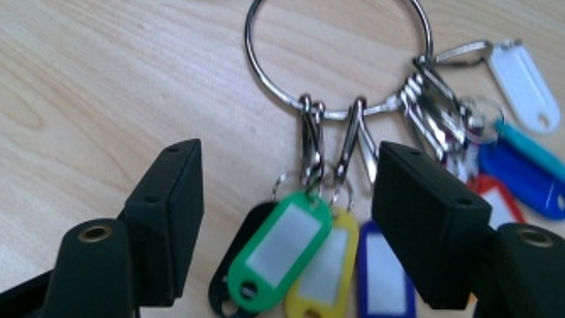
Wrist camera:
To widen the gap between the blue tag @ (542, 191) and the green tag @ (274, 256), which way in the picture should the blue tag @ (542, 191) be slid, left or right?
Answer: right
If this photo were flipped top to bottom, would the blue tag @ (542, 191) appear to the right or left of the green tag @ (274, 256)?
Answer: right
